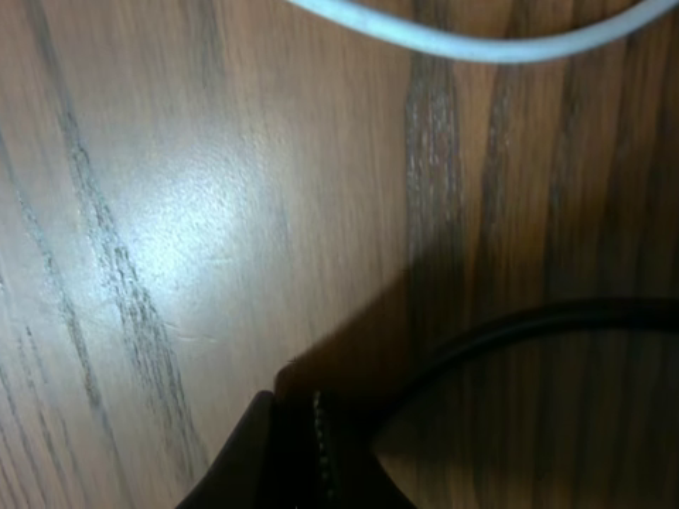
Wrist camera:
**Question:** Give me the range from the camera to the spot at (388, 142). Tell me briefly.
**Answer:** That's 8.0 cm.

**Question:** From this vantage point, how far off is the spot at (33, 218)? Tell me briefly.
**Answer:** Its depth is about 9.1 cm.

**Question:** Report the point-to-point distance between the spot at (590, 412) and the spot at (14, 211). Tell me briefly.
**Answer:** roughly 12.2 cm

**Question:** If I'm looking through this camera, how far away is the spot at (14, 211)? Tell me briefly.
**Answer:** That's 9.1 cm.

**Question:** Along the viewing direction, how far away is the spot at (234, 142)? Tell me briefly.
**Answer:** I'd estimate 8.2 cm.

